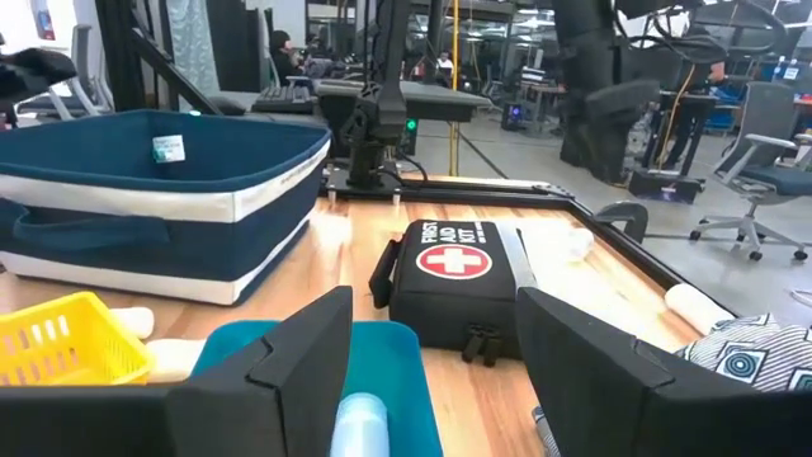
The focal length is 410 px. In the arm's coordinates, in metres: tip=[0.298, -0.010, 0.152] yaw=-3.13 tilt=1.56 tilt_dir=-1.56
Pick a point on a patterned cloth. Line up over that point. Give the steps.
Patterned cloth: pixel (754, 349)
Spot straight below the gripper: below the picture
Error right in the picture: about 0.170 m
Error up in the picture: about 0.073 m
Picture right, in the arm's axes = (cos(yaw), sin(yaw)) = (cos(-3.13), sin(-3.13)) = (-1.000, -0.012)
Picture up, in the arm's axes = (-sin(yaw), cos(yaw)) = (0.012, -1.000)
Move = error right * picture right + error up * picture up = 0.170 * (-1.000, -0.012) + 0.073 * (0.012, -1.000) = (-0.169, -0.075) m
Target = tip + move = (0.298, -0.010) + (-0.169, -0.075) = (0.129, -0.085) m
Length of the move = sqrt((-0.169)^2 + (-0.075)^2) = 0.185 m
Already lined up (within 0.02 m)? 0.185 >= 0.02, so no
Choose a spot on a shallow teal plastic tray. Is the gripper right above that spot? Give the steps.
Shallow teal plastic tray: pixel (385, 372)
Spot straight below the gripper: below the picture
Error right in the picture: about -0.010 m
Error up in the picture: about 0.129 m
Picture right, in the arm's axes = (cos(yaw), sin(yaw)) = (cos(-3.13), sin(-3.13)) = (-1.000, -0.012)
Picture up, in the arm's axes = (-sin(yaw), cos(yaw)) = (0.012, -1.000)
Move = error right * picture right + error up * picture up = -0.010 * (-1.000, -0.012) + 0.129 * (0.012, -1.000) = (0.012, -0.129) m
Target = tip + move = (0.298, -0.010) + (0.012, -0.129) = (0.310, -0.139) m
Length of the move = sqrt(0.012^2 + (-0.129)^2) = 0.130 m
Lined up (within 0.02 m)? 0.130 >= 0.02, so no
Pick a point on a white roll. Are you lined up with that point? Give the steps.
White roll: pixel (689, 302)
Spot straight below the gripper: below the picture
Error right in the picture: about 0.299 m
Error up in the picture: about 0.272 m
Picture right, in the arm's axes = (cos(yaw), sin(yaw)) = (cos(-3.13), sin(-3.13)) = (-1.000, -0.012)
Picture up, in the arm's axes = (-sin(yaw), cos(yaw)) = (0.012, -1.000)
Move = error right * picture right + error up * picture up = 0.299 * (-1.000, -0.012) + 0.272 * (0.012, -1.000) = (-0.296, -0.276) m
Target = tip + move = (0.298, -0.010) + (-0.296, -0.276) = (0.002, -0.286) m
Length of the move = sqrt((-0.296)^2 + (-0.276)^2) = 0.405 m
Lined up (within 0.02 m)? 0.405 >= 0.02, so no
